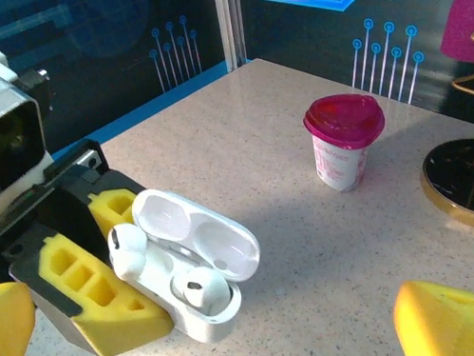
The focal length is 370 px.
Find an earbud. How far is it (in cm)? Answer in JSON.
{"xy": [126, 240], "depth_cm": 14.9}
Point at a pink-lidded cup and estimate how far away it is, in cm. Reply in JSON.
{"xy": [344, 124], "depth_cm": 45.1}
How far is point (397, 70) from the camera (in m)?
0.630
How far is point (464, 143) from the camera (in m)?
0.510
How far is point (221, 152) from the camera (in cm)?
63.1
